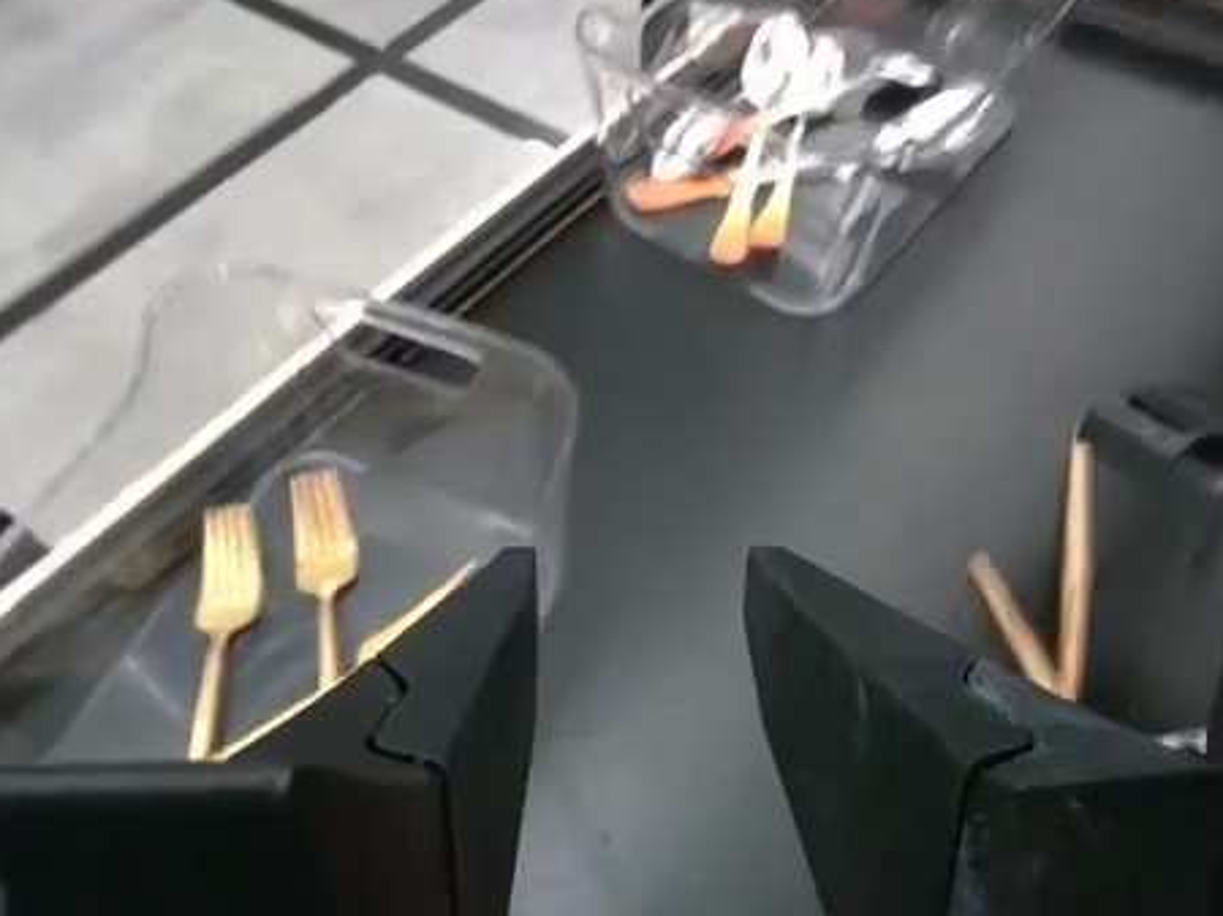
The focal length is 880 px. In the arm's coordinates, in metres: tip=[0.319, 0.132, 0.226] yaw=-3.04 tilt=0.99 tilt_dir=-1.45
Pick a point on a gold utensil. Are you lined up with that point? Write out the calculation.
Gold utensil: at (232, 593)
Where the gripper would land if it went straight down: (627, 905)
Offset right in the image ~ -0.157 m
Offset up in the image ~ 0.116 m
Image right, in the arm's axes = (cos(yaw), sin(yaw)) = (cos(-3.04), sin(-3.04)) = (-0.995, -0.101)
Image up, in the arm's axes = (-sin(yaw), cos(yaw)) = (0.101, -0.995)
Move = offset right * image right + offset up * image up = -0.157 * (-0.995, -0.101) + 0.116 * (0.101, -0.995) = (0.168, -0.100) m
New position = tip + move = (0.319, 0.132) + (0.168, -0.100) = (0.487, 0.032) m
Distance to move = sqrt(0.168**2 + (-0.100)**2) = 0.196 m
Lined up (within 0.02 m)? 0.196 >= 0.02, so no
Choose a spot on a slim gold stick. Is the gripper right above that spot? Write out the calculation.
Slim gold stick: at (979, 572)
Where the gripper would land if it went straight down: (627, 905)
Offset right in the image ~ 0.147 m
Offset up in the image ~ 0.117 m
Image right, in the arm's axes = (cos(yaw), sin(yaw)) = (cos(-3.04), sin(-3.04)) = (-0.995, -0.101)
Image up, in the arm's axes = (-sin(yaw), cos(yaw)) = (0.101, -0.995)
Move = offset right * image right + offset up * image up = 0.147 * (-0.995, -0.101) + 0.117 * (0.101, -0.995) = (-0.134, -0.131) m
New position = tip + move = (0.319, 0.132) + (-0.134, -0.131) = (0.185, 0.001) m
Distance to move = sqrt((-0.134)**2 + (-0.131)**2) = 0.187 m
Lined up (within 0.02 m)? 0.187 >= 0.02, so no
